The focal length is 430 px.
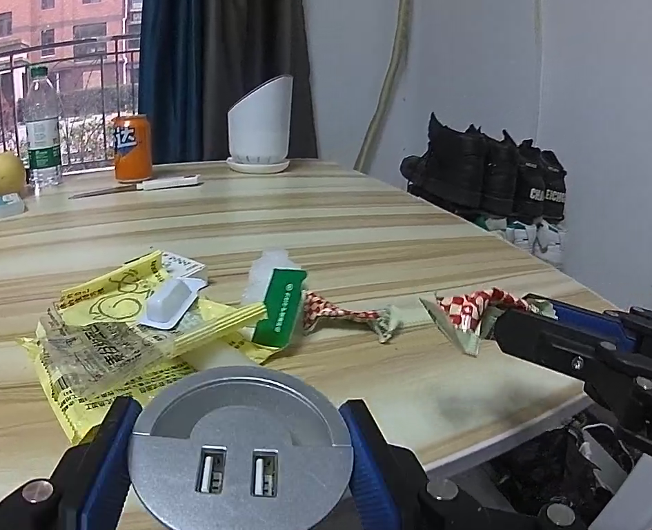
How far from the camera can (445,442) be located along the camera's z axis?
188 mm

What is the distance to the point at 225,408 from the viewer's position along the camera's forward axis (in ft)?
0.343

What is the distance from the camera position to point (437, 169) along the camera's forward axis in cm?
87.4

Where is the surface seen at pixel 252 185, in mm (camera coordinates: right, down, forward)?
(-110, -123, 644)

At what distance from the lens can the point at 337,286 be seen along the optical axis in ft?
1.106

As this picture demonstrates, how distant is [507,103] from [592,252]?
0.533 m

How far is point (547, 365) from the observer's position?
5.61 inches

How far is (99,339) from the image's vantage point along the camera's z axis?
0.676 ft

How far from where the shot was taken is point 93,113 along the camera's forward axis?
151.8 centimetres

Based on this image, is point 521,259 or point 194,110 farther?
point 194,110

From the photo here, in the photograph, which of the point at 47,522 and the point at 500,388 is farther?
the point at 500,388

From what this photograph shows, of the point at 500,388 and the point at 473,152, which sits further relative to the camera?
the point at 473,152

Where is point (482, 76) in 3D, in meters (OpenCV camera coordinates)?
(0.564, -0.644, 1.301)

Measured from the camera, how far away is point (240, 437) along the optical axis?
97mm

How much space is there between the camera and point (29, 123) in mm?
565

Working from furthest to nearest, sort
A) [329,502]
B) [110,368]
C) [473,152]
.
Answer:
1. [473,152]
2. [110,368]
3. [329,502]

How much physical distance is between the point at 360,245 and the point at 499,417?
25.5 centimetres

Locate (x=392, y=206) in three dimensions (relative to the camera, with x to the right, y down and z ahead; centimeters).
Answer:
(9.6, -8.3, 60.3)

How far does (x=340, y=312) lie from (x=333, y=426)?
16.3 centimetres

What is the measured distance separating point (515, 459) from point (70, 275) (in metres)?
0.869

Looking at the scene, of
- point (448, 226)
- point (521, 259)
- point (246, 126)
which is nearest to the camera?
point (521, 259)

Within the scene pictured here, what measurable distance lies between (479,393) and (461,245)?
0.889 feet
